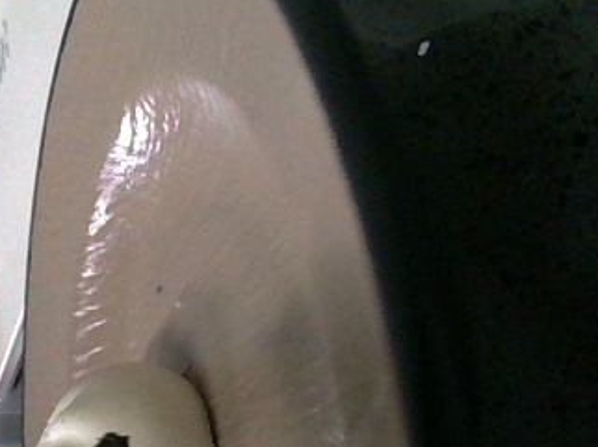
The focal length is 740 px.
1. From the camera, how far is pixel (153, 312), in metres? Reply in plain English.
Measured from the camera, pixel (153, 312) is 0.176 m away.
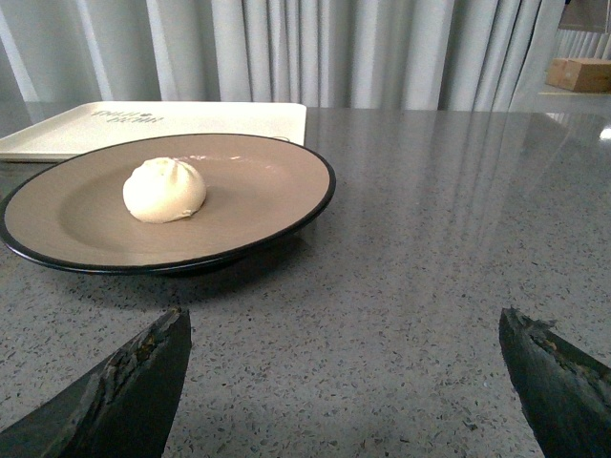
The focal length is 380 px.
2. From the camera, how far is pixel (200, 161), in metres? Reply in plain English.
Measured from the camera, pixel (200, 161) is 0.352 m away.
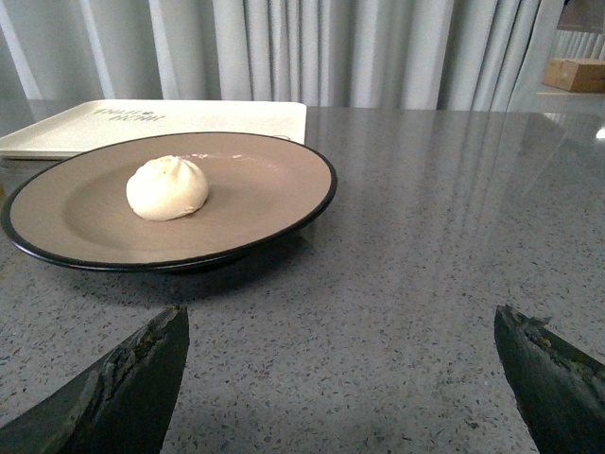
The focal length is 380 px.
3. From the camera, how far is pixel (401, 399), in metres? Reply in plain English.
Measured from the camera, pixel (401, 399) is 0.171 m away.
